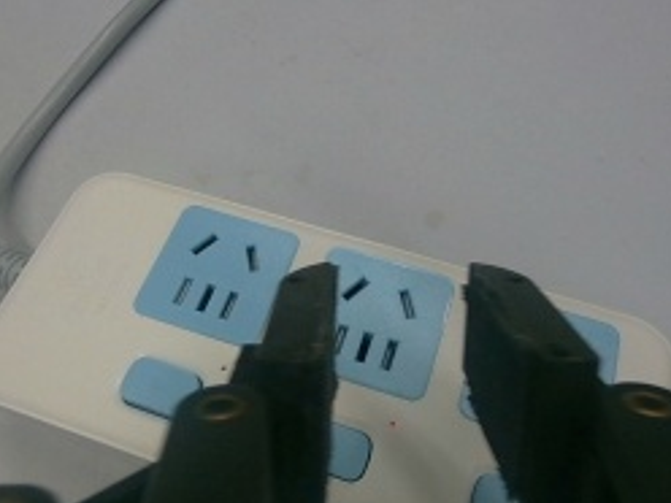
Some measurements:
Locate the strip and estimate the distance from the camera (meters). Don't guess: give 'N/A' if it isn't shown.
<90, 320>, 0.150 m
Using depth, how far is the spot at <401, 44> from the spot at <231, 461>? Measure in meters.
0.210 m
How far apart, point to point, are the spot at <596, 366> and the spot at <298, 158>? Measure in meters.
0.155 m
